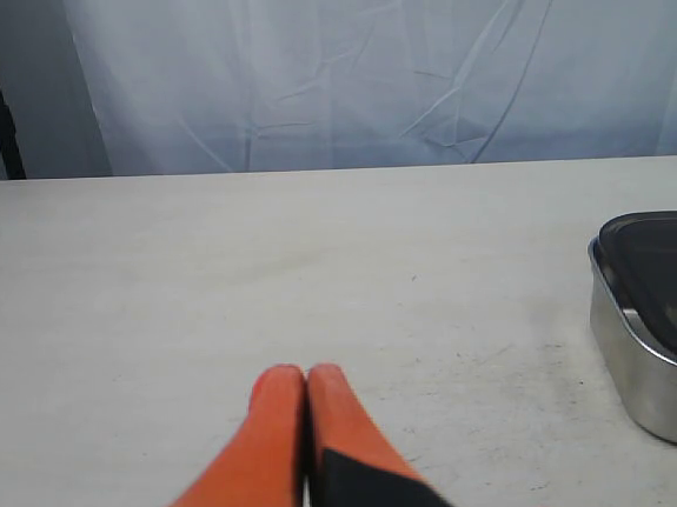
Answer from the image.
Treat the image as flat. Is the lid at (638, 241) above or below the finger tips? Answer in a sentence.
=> In the image, the lid at (638, 241) is above the finger tips.
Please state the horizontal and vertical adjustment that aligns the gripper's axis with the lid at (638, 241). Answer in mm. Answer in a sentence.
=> The sideways and vertical offset from the gripper's axis to the lid at (638, 241) is 209 millimeters right and 48 millimeters down.
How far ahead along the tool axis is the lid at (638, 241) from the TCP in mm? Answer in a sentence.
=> The gripper's remaining advance to be level with the lid at (638, 241) is 243 millimeters.
